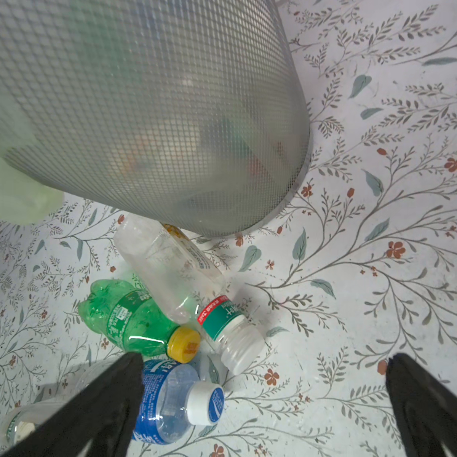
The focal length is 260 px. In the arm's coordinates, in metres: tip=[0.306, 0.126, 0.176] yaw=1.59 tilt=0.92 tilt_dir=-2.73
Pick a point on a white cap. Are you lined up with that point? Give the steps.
White cap: at (205, 403)
Where the gripper would land if lowered straight down: (346, 342)
Gap right in the picture ≈ -0.118 m
Gap up in the picture ≈ -0.046 m
Picture right, in the arm's axes = (cos(yaw), sin(yaw)) = (cos(1.59), sin(1.59)) = (-0.019, 1.000)
Picture up, in the arm's axes = (-sin(yaw), cos(yaw)) = (-1.000, -0.019)
Move = gap right × picture right + gap up × picture up = -0.118 × (-0.019, 1.000) + (-0.046) × (-1.000, -0.019) = (0.048, -0.117) m
Goal = tip + move = (0.306, 0.126) + (0.048, -0.117) = (0.354, 0.009) m
Length of the move = √(0.048² + (-0.117)²) = 0.126 m
Lined up (within 0.02 m)? 0.126 ≥ 0.02, so no
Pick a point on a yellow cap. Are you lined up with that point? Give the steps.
Yellow cap: at (184, 341)
Where the gripper would land if lowered straight down: (346, 342)
Gap right in the picture ≈ -0.149 m
Gap up in the picture ≈ 0.000 m
Picture right, in the arm's axes = (cos(yaw), sin(yaw)) = (cos(1.59), sin(1.59)) = (-0.019, 1.000)
Picture up, in the arm's axes = (-sin(yaw), cos(yaw)) = (-1.000, -0.019)
Move = gap right × picture right + gap up × picture up = -0.149 × (-0.019, 1.000) + 0.000 × (-1.000, -0.019) = (0.003, -0.149) m
Goal = tip + move = (0.306, 0.126) + (0.003, -0.149) = (0.309, -0.023) m
Length of the move = √(0.003² + (-0.149)²) = 0.149 m
Lined up (within 0.02 m)? 0.149 ≥ 0.02, so no
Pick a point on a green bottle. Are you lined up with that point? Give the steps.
Green bottle: at (121, 313)
Where the gripper would land if lowered straight down: (346, 342)
Gap right in the picture ≈ -0.219 m
Gap up in the picture ≈ 0.026 m
Picture right, in the arm's axes = (cos(yaw), sin(yaw)) = (cos(1.59), sin(1.59)) = (-0.019, 1.000)
Picture up, in the arm's axes = (-sin(yaw), cos(yaw)) = (-1.000, -0.019)
Move = gap right × picture right + gap up × picture up = -0.219 × (-0.019, 1.000) + 0.026 × (-1.000, -0.019) = (-0.022, -0.219) m
Goal = tip + move = (0.306, 0.126) + (-0.022, -0.219) = (0.284, -0.093) m
Length of the move = √((-0.022)² + (-0.219)²) = 0.220 m
Lined up (within 0.02 m)? 0.220 ≥ 0.02, so no
